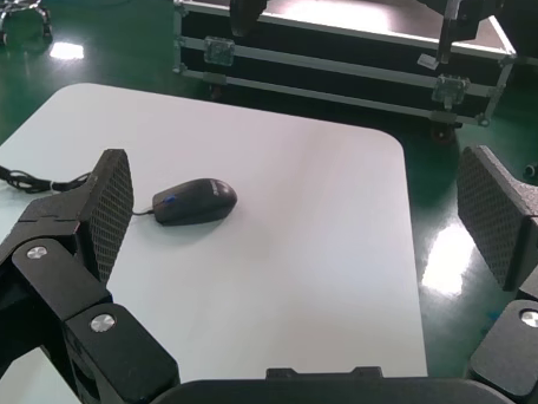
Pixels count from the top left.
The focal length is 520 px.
Physically, the black mouse at (198, 201) is about 4.3 inches in length.
The real-world width of the black mouse at (198, 201) is close to 2.1 inches.
